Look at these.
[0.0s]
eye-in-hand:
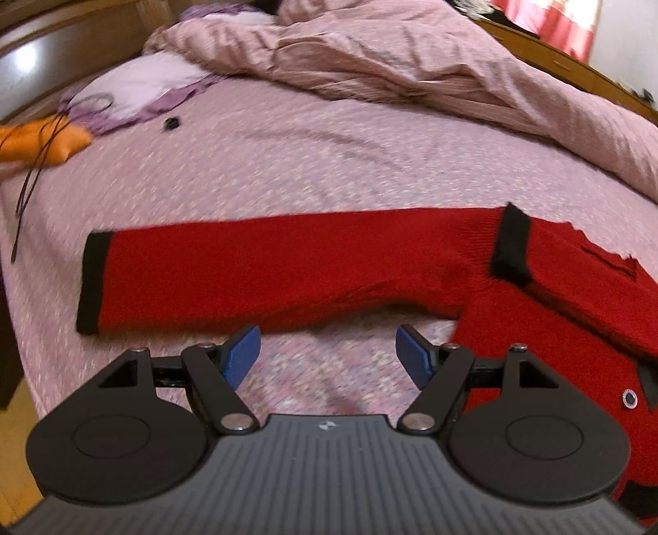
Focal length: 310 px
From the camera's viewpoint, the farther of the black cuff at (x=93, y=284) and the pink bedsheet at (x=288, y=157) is the pink bedsheet.
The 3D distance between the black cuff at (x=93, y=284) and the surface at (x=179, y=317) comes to 4.3 inches.
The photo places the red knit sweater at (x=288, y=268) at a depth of 9.1 inches.
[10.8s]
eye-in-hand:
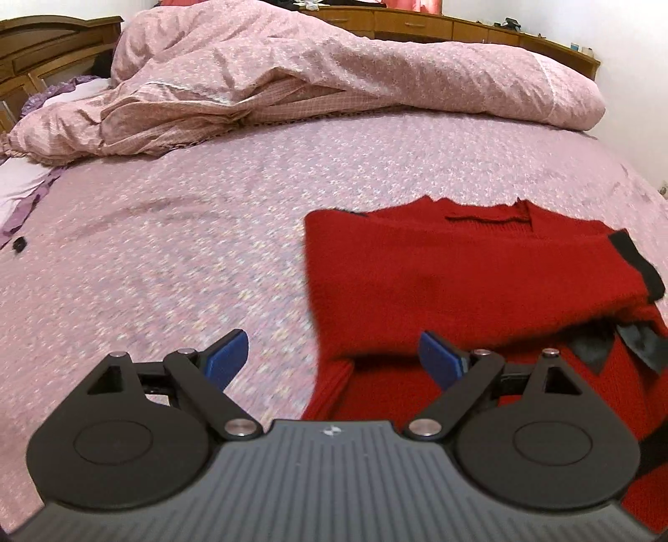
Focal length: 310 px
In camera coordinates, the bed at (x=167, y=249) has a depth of 12.2 inches.
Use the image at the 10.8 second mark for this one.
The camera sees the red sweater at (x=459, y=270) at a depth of 9.6 inches.
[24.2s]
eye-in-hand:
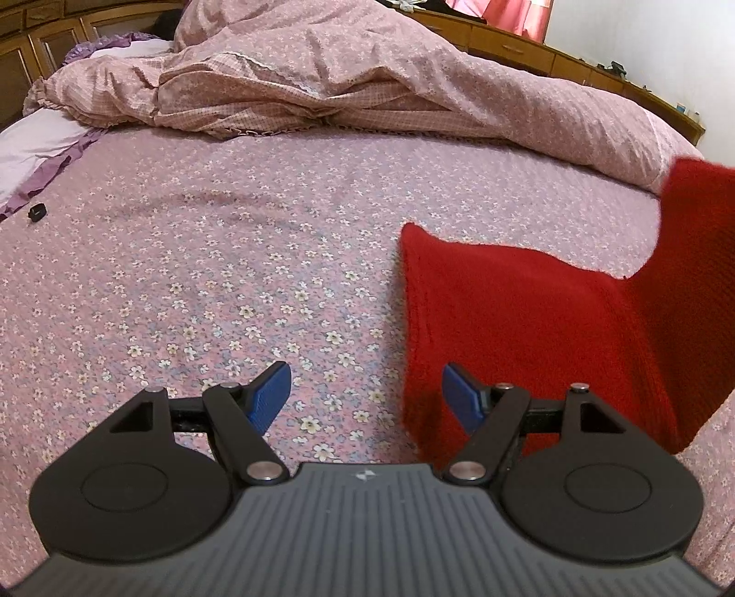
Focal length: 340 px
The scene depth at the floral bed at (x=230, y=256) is 11.4 inches.
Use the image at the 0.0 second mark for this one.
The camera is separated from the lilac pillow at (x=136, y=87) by 20.7 inches.
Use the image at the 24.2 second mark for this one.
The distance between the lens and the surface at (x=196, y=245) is 11.6 inches.
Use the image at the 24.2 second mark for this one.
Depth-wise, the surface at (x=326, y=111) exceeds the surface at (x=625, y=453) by 18.4 inches.
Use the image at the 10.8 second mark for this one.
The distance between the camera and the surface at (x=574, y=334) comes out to 8.3 inches.
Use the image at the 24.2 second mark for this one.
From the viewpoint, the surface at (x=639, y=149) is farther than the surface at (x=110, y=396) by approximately 14.6 inches.
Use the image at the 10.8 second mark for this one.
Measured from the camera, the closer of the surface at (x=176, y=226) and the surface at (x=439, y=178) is the surface at (x=176, y=226).
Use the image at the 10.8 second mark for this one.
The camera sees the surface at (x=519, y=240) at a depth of 11.0 inches.
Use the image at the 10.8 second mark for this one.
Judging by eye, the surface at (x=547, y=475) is 1.5 inches from the camera.
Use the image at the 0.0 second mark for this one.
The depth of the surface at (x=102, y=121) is 17.8 inches.
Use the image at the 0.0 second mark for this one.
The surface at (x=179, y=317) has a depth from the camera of 8.0 inches.
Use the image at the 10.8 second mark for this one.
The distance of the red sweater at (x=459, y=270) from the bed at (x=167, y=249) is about 11.6 inches.
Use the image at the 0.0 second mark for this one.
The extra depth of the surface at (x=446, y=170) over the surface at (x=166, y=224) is 5.5 inches.
